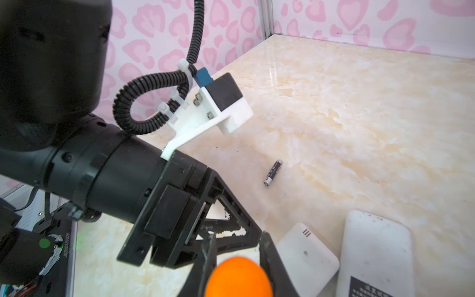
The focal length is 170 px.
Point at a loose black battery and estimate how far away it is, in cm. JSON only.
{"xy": [272, 171], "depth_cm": 25.4}
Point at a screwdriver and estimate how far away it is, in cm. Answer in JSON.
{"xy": [239, 277], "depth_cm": 6.2}
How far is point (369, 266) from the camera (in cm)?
15.5
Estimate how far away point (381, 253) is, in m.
0.16
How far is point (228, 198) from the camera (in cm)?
13.3
